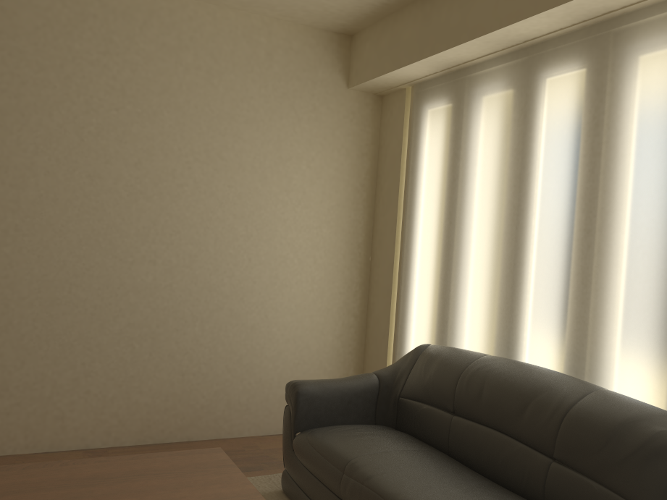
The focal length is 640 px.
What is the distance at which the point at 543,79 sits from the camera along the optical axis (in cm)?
339

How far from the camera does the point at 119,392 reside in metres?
4.22

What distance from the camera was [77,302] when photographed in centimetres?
409

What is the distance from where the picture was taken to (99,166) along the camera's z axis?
13.5 feet

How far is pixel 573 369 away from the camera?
3107 millimetres

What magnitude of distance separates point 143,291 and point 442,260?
197cm

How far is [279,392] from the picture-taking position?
15.5 ft

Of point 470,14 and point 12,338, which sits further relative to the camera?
point 12,338

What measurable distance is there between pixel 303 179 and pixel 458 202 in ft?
4.13

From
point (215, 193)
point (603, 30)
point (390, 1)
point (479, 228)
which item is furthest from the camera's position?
point (215, 193)

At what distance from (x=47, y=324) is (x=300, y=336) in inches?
68.0

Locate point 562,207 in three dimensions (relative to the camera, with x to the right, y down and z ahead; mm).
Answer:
(1151, -215, 3226)

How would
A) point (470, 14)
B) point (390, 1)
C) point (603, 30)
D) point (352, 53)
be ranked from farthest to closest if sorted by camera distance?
point (352, 53) → point (390, 1) → point (470, 14) → point (603, 30)

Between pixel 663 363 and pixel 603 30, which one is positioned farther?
pixel 603 30

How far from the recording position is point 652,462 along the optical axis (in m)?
2.28

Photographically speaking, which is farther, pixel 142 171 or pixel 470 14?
pixel 142 171

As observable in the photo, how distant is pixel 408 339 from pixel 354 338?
0.66 m

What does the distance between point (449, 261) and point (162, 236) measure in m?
1.90

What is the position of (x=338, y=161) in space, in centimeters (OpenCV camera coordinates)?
(4, -67, 484)

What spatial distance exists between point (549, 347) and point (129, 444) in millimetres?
2764

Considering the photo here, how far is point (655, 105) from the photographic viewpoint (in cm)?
278

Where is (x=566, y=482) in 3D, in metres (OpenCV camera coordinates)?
(0.92, 0.92, 2.53)

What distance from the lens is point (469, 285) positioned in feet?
12.6
